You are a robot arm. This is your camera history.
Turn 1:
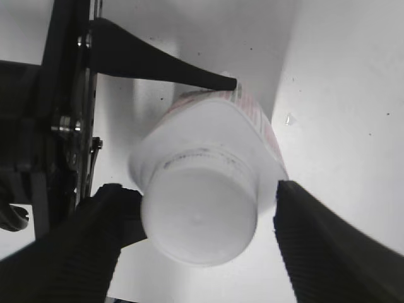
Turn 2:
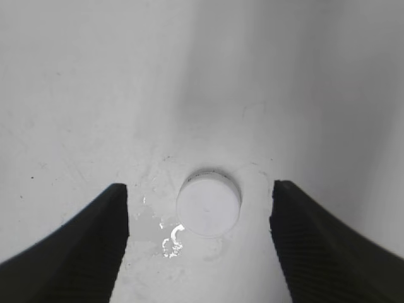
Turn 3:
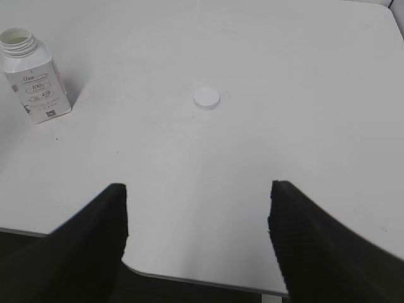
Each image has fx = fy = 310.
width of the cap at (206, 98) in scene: 3.9 cm
